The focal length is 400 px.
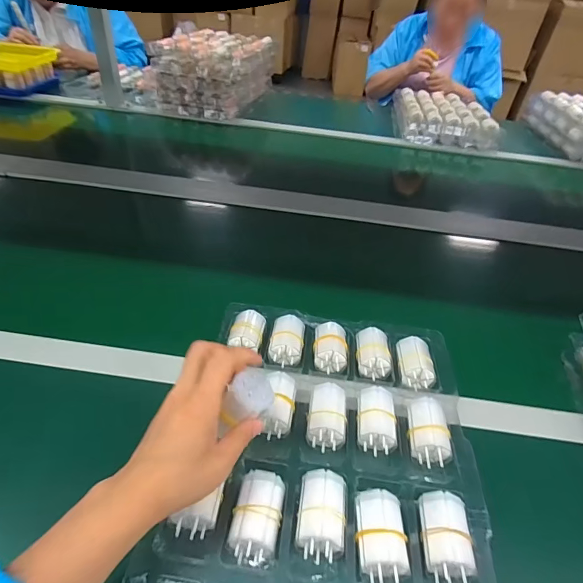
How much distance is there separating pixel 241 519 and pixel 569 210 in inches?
48.80

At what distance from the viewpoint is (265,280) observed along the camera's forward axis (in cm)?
66.3

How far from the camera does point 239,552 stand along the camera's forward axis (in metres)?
0.305

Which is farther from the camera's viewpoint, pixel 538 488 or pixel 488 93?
pixel 488 93

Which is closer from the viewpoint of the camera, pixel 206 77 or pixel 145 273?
pixel 145 273

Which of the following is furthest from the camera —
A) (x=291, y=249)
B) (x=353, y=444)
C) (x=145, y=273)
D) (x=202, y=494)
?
(x=291, y=249)

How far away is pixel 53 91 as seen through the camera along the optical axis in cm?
121.3

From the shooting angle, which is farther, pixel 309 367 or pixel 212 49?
pixel 212 49

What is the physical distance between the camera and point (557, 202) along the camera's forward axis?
113.8 centimetres

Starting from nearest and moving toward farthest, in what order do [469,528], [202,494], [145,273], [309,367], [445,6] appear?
1. [202,494]
2. [469,528]
3. [309,367]
4. [145,273]
5. [445,6]

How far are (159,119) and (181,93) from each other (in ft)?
0.329

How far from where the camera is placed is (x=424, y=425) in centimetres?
39.5

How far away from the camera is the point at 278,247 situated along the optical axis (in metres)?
0.670

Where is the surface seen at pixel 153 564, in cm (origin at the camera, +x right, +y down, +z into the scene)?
(-10.6, 21.0, 30.9)

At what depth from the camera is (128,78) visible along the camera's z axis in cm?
125.0

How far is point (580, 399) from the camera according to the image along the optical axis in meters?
0.469

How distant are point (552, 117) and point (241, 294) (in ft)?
3.653

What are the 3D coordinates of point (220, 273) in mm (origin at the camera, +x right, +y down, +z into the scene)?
(-115, -28, 644)

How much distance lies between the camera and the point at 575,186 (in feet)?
3.624

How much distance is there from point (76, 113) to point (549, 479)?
1793 millimetres

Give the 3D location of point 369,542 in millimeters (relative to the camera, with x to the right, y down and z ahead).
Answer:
(61, 195, 312)

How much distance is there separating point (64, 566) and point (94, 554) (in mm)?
17

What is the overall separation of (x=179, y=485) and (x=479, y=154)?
44.24 inches
